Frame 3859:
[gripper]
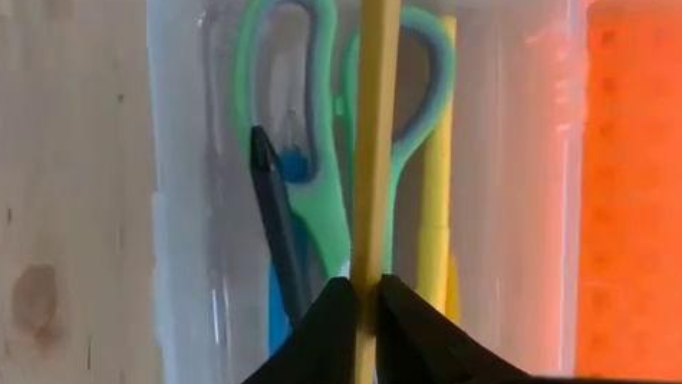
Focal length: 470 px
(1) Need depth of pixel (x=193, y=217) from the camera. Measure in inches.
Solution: Depth: 6.8 in.
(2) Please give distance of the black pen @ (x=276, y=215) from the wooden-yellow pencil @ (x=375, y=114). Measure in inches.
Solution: Looks like 2.8 in.
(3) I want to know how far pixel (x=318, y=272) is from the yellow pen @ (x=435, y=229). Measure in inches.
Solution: About 1.8 in, straight-line.
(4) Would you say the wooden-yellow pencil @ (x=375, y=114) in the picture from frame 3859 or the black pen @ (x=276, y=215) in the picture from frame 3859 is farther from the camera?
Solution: The black pen, I'd say.
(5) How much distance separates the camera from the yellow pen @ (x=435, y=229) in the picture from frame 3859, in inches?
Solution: The depth is 6.6 in.
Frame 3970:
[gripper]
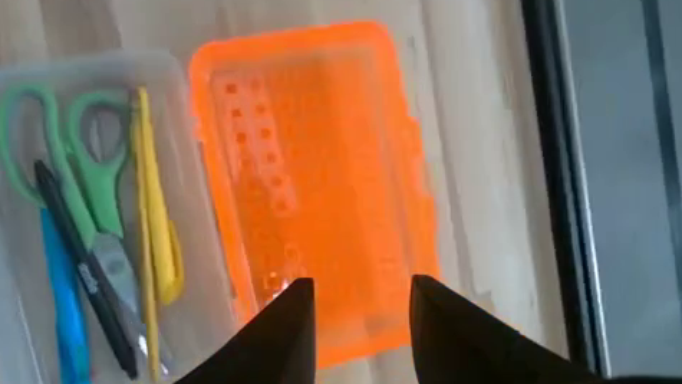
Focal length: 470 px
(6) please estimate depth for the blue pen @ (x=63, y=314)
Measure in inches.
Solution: Maybe 10.4 in.
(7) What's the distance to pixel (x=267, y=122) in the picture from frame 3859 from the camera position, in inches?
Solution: It's about 6.2 in away.
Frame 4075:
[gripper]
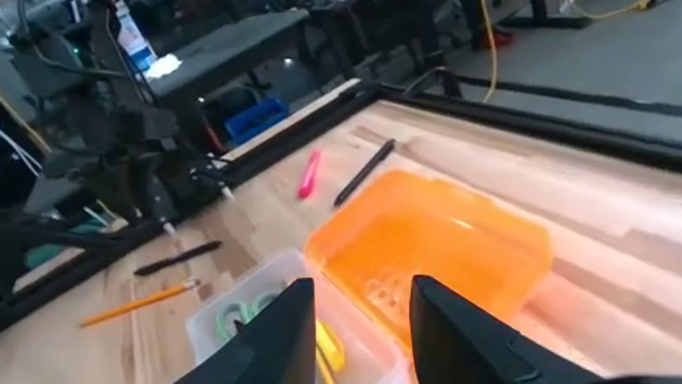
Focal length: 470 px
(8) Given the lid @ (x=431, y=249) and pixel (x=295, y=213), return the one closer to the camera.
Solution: The lid @ (x=431, y=249), it seems.
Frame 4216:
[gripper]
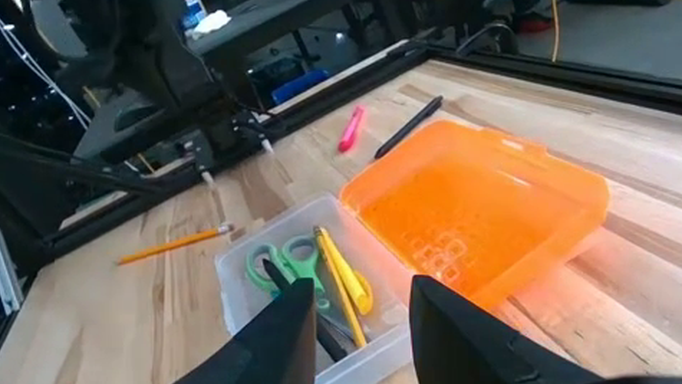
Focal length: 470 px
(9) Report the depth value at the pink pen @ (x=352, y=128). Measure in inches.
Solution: 25.9 in from the camera.
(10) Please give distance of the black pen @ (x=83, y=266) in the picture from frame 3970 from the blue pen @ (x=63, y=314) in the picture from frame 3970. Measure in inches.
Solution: Estimated: 1.2 in.
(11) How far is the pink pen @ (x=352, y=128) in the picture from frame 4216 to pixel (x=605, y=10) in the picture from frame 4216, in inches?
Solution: Around 120.3 in, point to point.
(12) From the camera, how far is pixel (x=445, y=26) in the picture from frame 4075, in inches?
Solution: That's 134.7 in.
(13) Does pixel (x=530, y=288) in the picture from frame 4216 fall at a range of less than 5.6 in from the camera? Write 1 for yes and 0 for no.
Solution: 0
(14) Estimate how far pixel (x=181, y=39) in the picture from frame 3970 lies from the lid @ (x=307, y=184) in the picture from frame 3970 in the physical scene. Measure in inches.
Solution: Around 5.1 in, point to point.
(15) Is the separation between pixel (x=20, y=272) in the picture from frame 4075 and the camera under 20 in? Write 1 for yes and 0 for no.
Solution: 0
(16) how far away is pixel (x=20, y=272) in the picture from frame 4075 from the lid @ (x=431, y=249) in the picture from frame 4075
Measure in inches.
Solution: ~29.9 in
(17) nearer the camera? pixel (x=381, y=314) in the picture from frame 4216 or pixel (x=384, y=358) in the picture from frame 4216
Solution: Pixel (x=384, y=358) in the picture from frame 4216, it seems.
